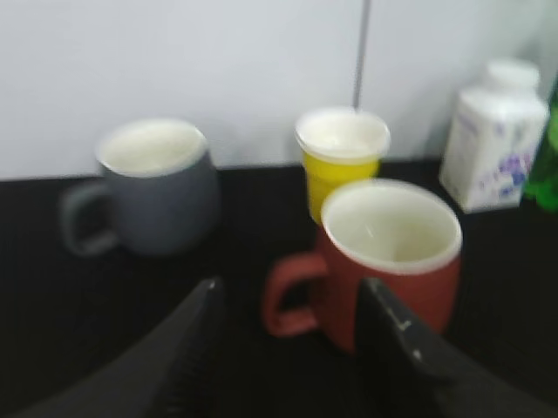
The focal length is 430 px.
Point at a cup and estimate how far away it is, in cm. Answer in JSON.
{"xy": [390, 231], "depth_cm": 28.7}
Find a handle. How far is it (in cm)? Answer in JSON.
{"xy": [302, 267], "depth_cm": 24.0}
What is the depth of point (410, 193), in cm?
27.5
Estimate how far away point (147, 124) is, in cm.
35.2
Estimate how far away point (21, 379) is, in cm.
25.5
